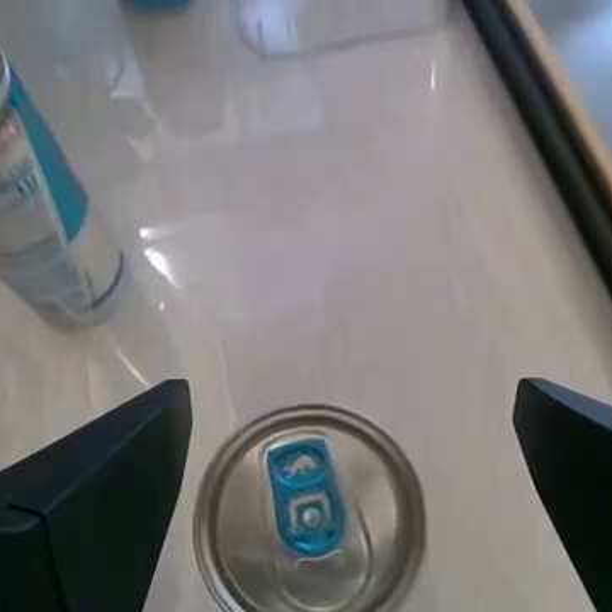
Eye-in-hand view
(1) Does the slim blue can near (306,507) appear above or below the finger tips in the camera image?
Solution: In the camera image, the slim blue can near (306,507) is below the finger tips.
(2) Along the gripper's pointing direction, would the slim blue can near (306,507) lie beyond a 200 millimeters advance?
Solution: No.
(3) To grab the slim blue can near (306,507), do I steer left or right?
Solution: Looks like left.
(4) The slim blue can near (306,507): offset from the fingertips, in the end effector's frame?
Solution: It's 11 millimeters left, 113 millimeters down and 101 millimeters forward.
